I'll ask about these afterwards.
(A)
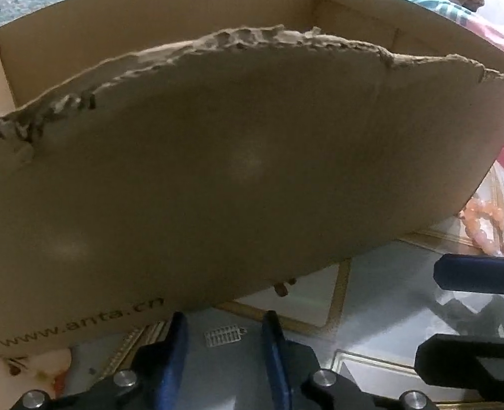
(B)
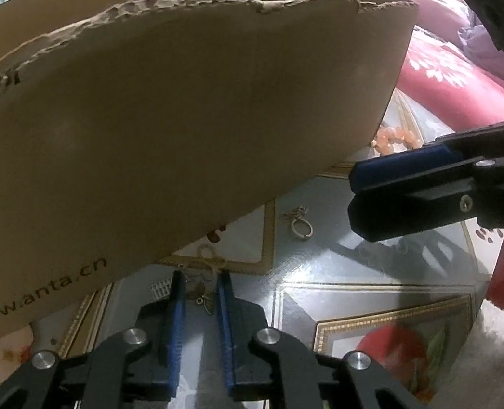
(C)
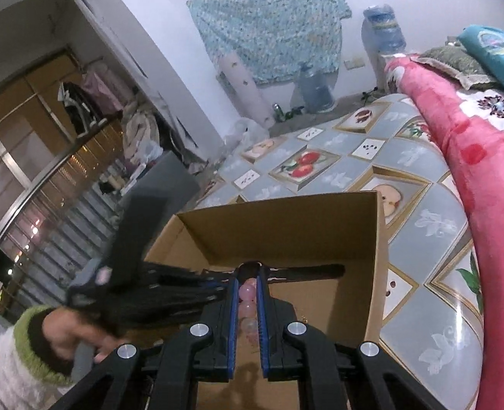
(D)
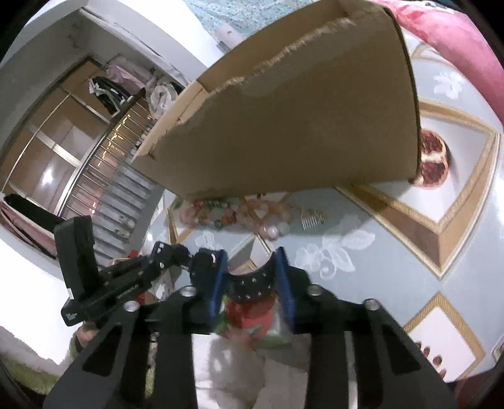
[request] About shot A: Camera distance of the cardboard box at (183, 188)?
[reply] 7.2 cm
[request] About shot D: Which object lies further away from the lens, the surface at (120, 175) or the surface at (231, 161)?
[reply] the surface at (120, 175)
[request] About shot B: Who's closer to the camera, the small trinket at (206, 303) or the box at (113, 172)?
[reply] the box
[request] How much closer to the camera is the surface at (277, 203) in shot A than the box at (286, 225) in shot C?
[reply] 19.3 cm
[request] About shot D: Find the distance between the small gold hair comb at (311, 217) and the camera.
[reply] 14.9 cm
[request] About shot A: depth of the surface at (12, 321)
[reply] 8.0 cm
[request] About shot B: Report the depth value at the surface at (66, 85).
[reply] 5.3 cm
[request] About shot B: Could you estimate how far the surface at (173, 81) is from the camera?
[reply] 7.3 cm
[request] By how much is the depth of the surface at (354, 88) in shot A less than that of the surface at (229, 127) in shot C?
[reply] 200.5 cm
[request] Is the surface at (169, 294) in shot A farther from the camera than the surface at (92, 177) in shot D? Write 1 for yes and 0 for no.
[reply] 0
